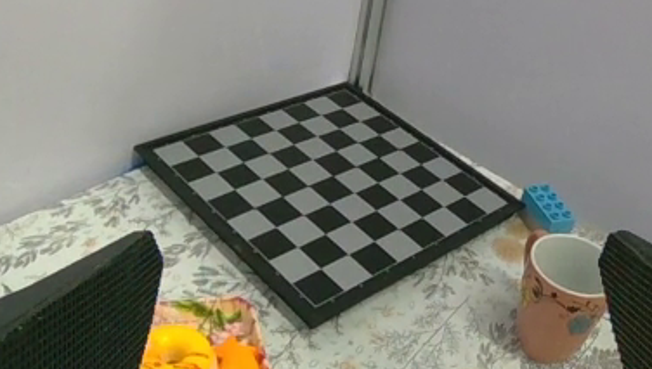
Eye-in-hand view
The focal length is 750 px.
Prompt: Any idea how far the surface at (491, 272) is from the surface at (217, 104)?
Response: Looks like 379 mm.

Prompt: If I'm looking through this camera, how far away is the chessboard seen at (321, 189)?
Response: Depth: 826 mm.

Prompt: For my depth test, please say which of the pink mug seen at (560, 300) and the surface at (217, 104) is the farther object.
Response: the surface at (217, 104)

Prompt: Could you figure out which of the surface at (592, 350) and the surface at (203, 106) is farther away?
Response: It's the surface at (203, 106).

Prompt: Quick one: the surface at (182, 323) nearer the lens than the surface at (519, 189)? Reply YES or NO.
Response: YES

